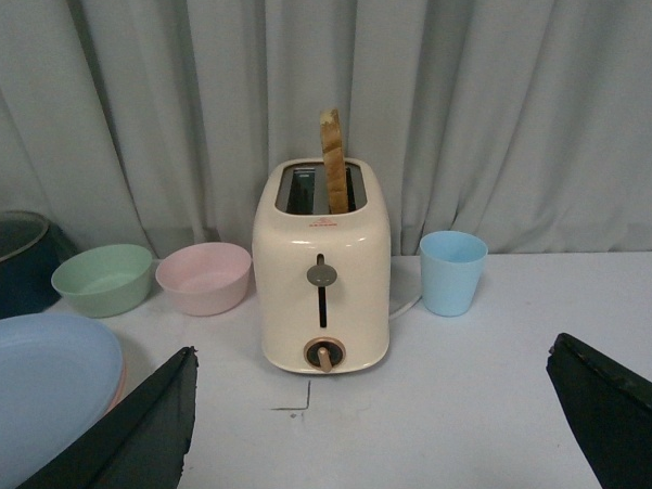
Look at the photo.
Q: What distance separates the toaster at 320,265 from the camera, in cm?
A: Roughly 35.1cm.
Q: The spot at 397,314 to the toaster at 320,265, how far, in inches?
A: Roughly 7.7in.
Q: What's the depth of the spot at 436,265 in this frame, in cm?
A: Roughly 47.7cm.
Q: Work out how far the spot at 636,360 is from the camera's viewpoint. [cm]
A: Roughly 44.9cm.
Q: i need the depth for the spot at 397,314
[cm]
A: Roughly 51.2cm.
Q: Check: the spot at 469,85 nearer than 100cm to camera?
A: Yes.
